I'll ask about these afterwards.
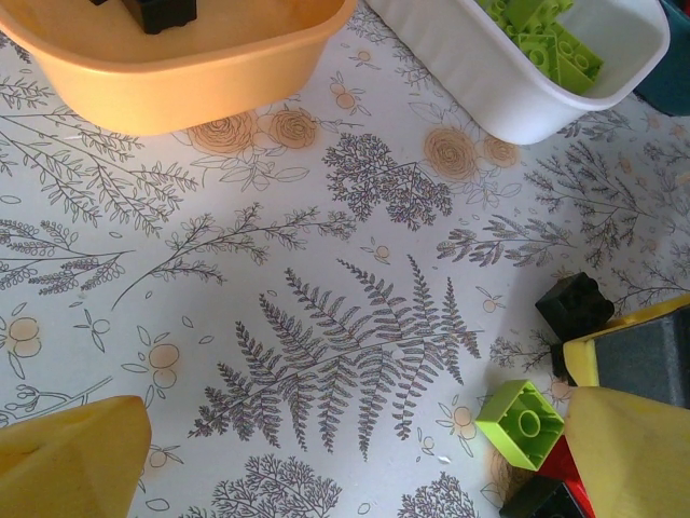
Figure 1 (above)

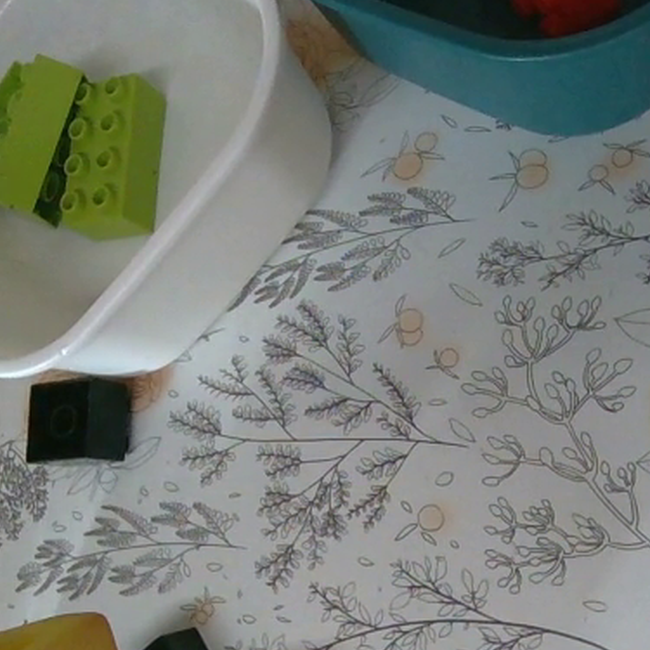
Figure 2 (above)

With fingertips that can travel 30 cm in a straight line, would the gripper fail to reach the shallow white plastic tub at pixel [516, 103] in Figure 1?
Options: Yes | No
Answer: No
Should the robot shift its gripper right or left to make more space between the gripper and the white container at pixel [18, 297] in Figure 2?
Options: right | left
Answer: right
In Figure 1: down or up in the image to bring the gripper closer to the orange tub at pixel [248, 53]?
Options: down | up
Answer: up
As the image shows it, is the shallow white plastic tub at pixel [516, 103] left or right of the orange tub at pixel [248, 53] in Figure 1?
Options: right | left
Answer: right
